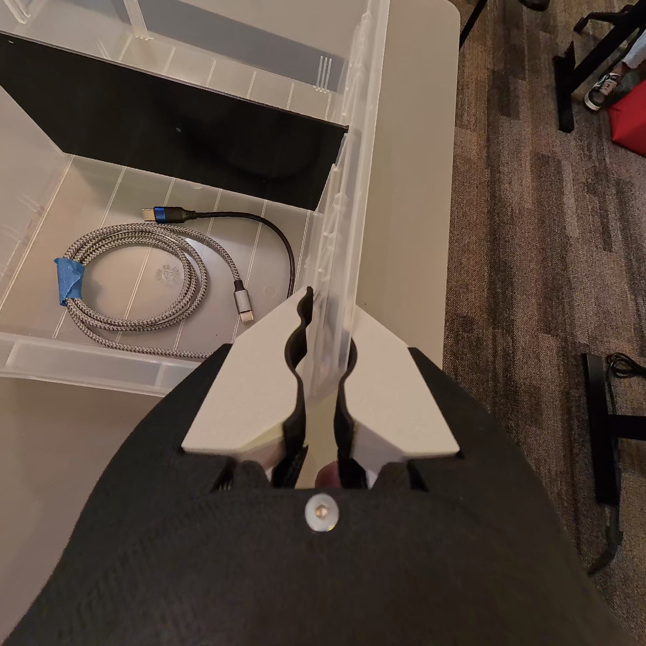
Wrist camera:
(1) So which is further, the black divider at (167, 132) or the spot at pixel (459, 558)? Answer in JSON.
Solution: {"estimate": "black divider at (167, 132)"}
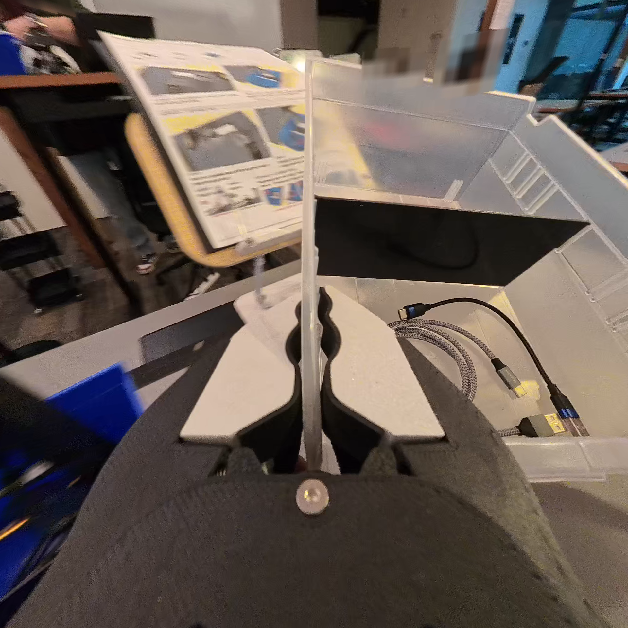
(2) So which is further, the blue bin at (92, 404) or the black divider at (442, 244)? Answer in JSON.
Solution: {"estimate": "blue bin"}
